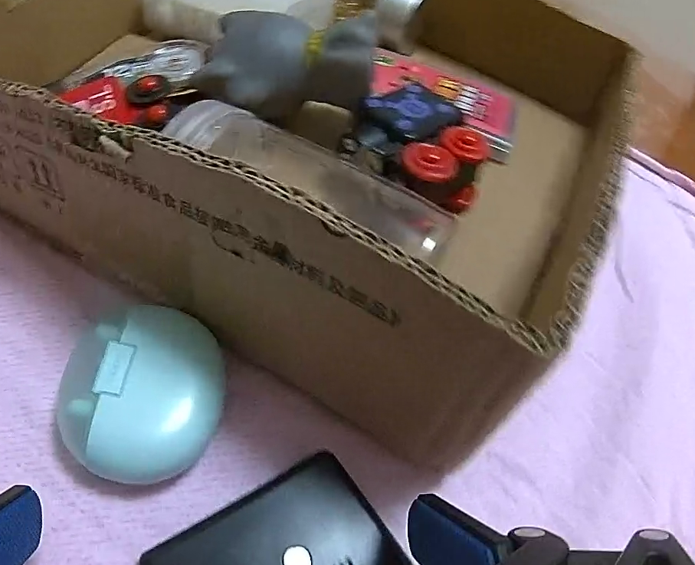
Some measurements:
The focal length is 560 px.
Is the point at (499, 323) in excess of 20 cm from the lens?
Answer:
nope
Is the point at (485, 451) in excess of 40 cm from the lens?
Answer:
nope
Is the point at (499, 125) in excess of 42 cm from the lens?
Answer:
nope
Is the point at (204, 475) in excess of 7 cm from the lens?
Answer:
yep
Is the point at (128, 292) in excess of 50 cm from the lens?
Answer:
nope
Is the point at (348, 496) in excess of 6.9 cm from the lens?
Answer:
yep
